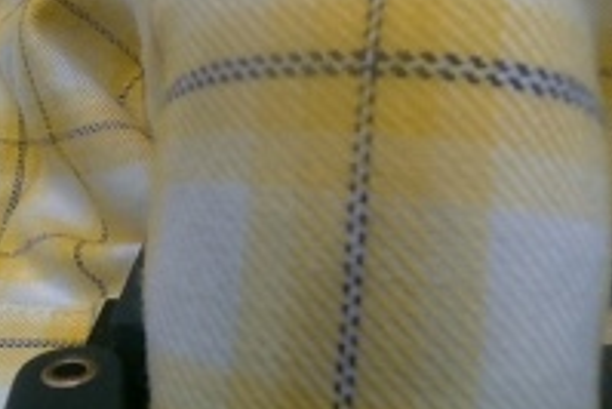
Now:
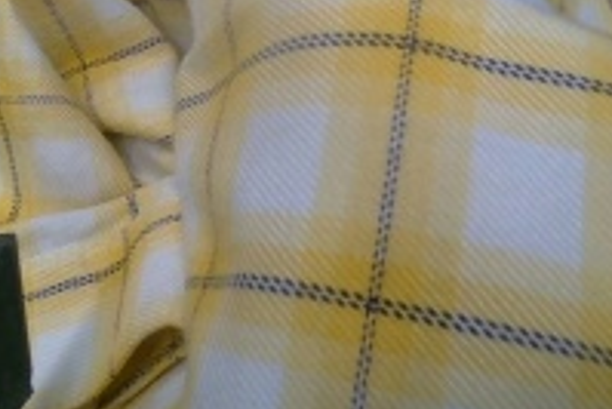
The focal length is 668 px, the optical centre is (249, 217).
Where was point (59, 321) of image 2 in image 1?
hidden
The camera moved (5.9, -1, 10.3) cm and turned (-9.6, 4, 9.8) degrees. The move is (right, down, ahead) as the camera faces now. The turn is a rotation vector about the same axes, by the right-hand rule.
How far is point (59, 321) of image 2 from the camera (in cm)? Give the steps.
Match in image 1: hidden, so can't triangulate
Depth by eye ≈ 12.4 cm
